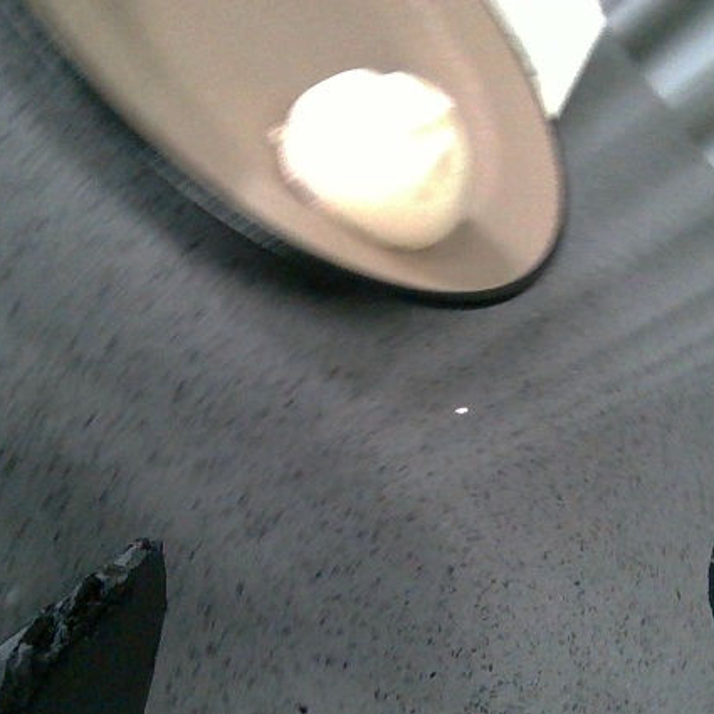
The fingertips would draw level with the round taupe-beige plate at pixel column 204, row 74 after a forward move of 6.7 in.
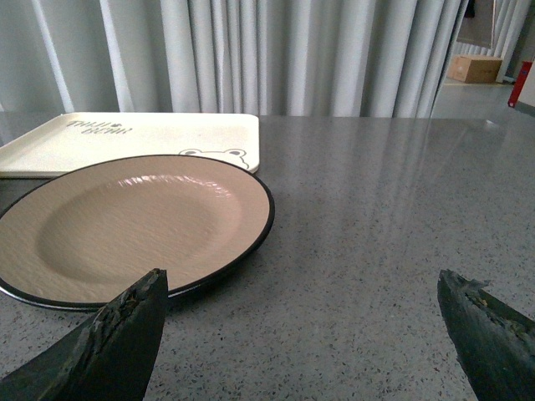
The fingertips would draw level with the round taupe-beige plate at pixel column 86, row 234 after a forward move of 6.6 in.
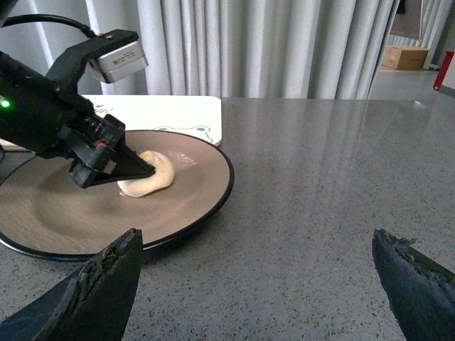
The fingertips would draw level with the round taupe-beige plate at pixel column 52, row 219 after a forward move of 4.9 in.
